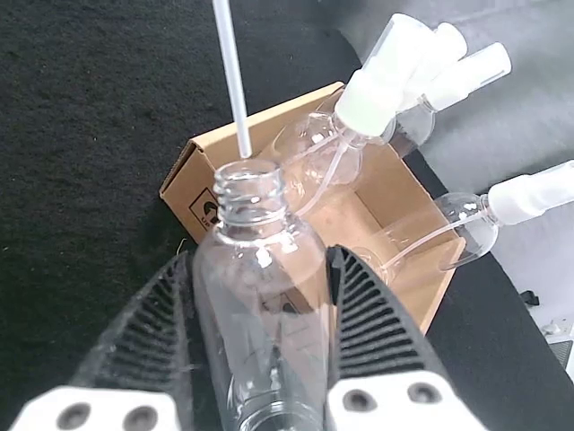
How far is it from the open bottle at pixel (256, 306) over to the point at (513, 108) in inches? -> 20.4 in
How far is it from the point at (206, 161) over to the point at (495, 93) in inches? -> 18.1 in
How far is it from the point at (101, 30) over to the point at (269, 189) in inches? -> 8.5 in
How far is it from the point at (149, 261) over to the point at (221, 134) in inches? -> 3.0 in
Identify the one closer to the camera: the point at (206, 161) or the open bottle at pixel (256, 306). -> the open bottle at pixel (256, 306)
Quick one: the point at (149, 261) nearer the lens than the point at (101, 30)? -> yes
